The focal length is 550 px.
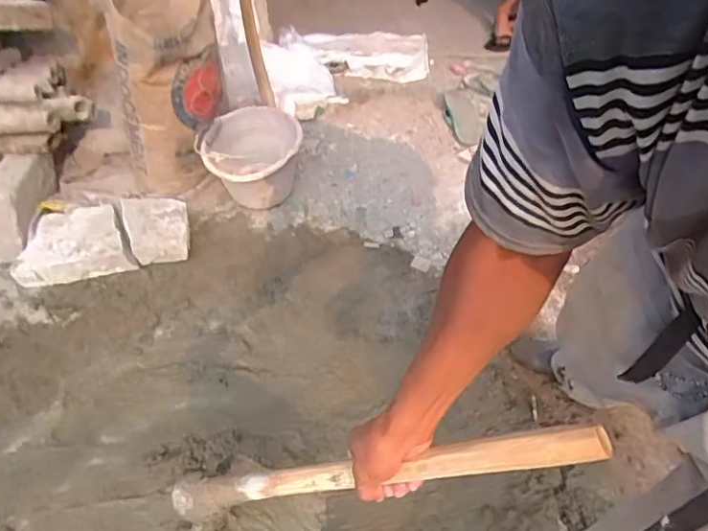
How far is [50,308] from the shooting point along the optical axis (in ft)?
4.411

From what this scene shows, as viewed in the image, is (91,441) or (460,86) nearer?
(91,441)

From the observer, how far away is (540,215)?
330 mm

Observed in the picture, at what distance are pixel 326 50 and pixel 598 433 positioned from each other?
202.9 cm

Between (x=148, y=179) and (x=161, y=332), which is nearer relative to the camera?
(x=161, y=332)

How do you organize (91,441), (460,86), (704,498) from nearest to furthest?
1. (704,498)
2. (91,441)
3. (460,86)

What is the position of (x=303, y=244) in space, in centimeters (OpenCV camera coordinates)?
(-13.9, -5.7, 153.6)

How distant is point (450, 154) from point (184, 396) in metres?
1.083

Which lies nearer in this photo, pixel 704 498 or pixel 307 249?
pixel 704 498

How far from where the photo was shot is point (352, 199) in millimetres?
1644

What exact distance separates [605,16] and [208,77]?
4.414ft

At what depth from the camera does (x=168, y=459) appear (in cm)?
115.9

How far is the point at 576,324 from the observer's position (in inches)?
29.36

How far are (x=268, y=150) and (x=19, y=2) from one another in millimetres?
683

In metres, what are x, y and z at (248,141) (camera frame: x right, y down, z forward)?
(-0.302, -0.358, 1.608)

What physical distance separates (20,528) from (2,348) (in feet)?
1.363

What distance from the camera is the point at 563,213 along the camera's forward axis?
32.0cm

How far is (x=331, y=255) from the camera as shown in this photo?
59.85 inches

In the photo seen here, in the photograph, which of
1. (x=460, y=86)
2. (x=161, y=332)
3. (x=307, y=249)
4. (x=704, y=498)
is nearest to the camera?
(x=704, y=498)

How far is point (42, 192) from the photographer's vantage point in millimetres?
1460

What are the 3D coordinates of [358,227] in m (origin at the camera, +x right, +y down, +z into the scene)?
(0.015, -0.109, 1.584)

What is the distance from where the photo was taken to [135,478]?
1131mm

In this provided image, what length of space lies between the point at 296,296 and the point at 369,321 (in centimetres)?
19.8
